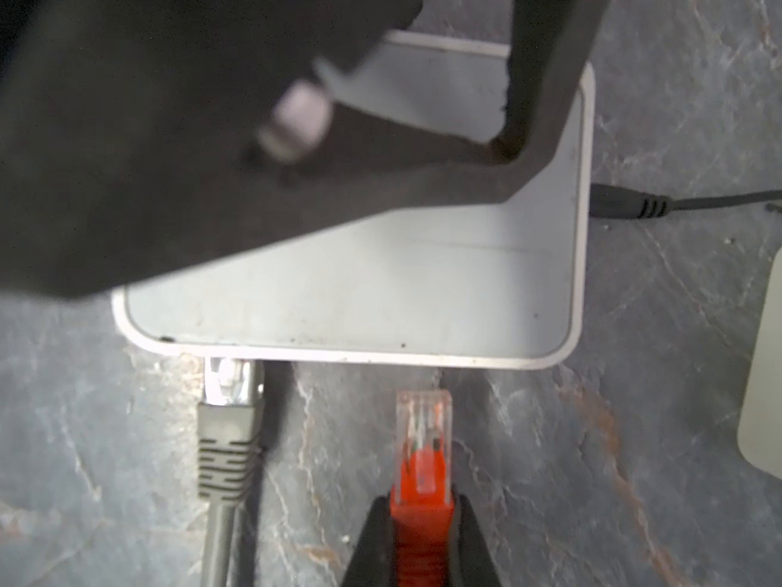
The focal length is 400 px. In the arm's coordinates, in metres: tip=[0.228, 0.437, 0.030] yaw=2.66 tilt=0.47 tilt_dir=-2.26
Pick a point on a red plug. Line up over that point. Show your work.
Red plug: pixel (423, 440)
Spot straight below the gripper: (403, 478)
Error right in the picture ≈ 0.001 m
Error up in the picture ≈ 0.021 m
Picture right, in the arm's axes = (cos(yaw), sin(yaw)) = (cos(2.66), sin(2.66)) = (-0.886, 0.463)
Picture up, in the arm's axes = (-sin(yaw), cos(yaw)) = (-0.463, -0.886)
Move = error right * picture right + error up * picture up = 0.001 * (-0.886, 0.463) + 0.021 * (-0.463, -0.886) = (-0.011, -0.018) m
New position = tip + move = (0.228, 0.437) + (-0.011, -0.018) = (0.217, 0.419) m
Distance to move = sqrt((-0.011)^2 + (-0.018)^2) = 0.021 m
Lined up before the move (within 0.02 m)? 0.021 >= 0.02, so no
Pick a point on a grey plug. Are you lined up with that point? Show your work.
Grey plug: pixel (229, 416)
Spot straight below the gripper: (403, 478)
Error right in the picture ≈ -0.046 m
Error up in the picture ≈ 0.020 m
Picture right, in the arm's axes = (cos(yaw), sin(yaw)) = (cos(2.66), sin(2.66)) = (-0.886, 0.463)
Picture up, in the arm's axes = (-sin(yaw), cos(yaw)) = (-0.463, -0.886)
Move = error right * picture right + error up * picture up = -0.046 * (-0.886, 0.463) + 0.020 * (-0.463, -0.886) = (0.031, -0.039) m
New position = tip + move = (0.228, 0.437) + (0.031, -0.039) = (0.259, 0.398) m
Distance to move = sqrt(0.031^2 + (-0.039)^2) = 0.050 m
Lined up (within 0.02 m)? 0.050 >= 0.02, so no
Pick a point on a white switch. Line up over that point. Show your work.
White switch: pixel (396, 291)
Spot straight below the gripper: (403, 478)
Error right in the picture ≈ -0.004 m
Error up in the picture ≈ 0.050 m
Picture right, in the arm's axes = (cos(yaw), sin(yaw)) = (cos(2.66), sin(2.66)) = (-0.886, 0.463)
Picture up, in the arm's axes = (-sin(yaw), cos(yaw)) = (-0.463, -0.886)
Move = error right * picture right + error up * picture up = -0.004 * (-0.886, 0.463) + 0.050 * (-0.463, -0.886) = (-0.020, -0.046) m
New position = tip + move = (0.228, 0.437) + (-0.020, -0.046) = (0.208, 0.391) m
Distance to move = sqrt((-0.020)^2 + (-0.046)^2) = 0.050 m
Lined up before the move (within 0.02 m)? 0.050 >= 0.02, so no
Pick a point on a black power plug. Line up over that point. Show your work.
Black power plug: pixel (625, 205)
Spot straight below the gripper: (403, 478)
Error right in the picture ≈ 0.065 m
Error up in the picture ≈ 0.074 m
Picture right, in the arm's axes = (cos(yaw), sin(yaw)) = (cos(2.66), sin(2.66)) = (-0.886, 0.463)
Picture up, in the arm's axes = (-sin(yaw), cos(yaw)) = (-0.463, -0.886)
Move = error right * picture right + error up * picture up = 0.065 * (-0.886, 0.463) + 0.074 * (-0.463, -0.886) = (-0.092, -0.035) m
New position = tip + move = (0.228, 0.437) + (-0.092, -0.035) = (0.136, 0.402) m
Distance to move = sqrt((-0.092)^2 + (-0.035)^2) = 0.098 m
Lined up before the move (within 0.02 m)? 0.098 >= 0.02, so no
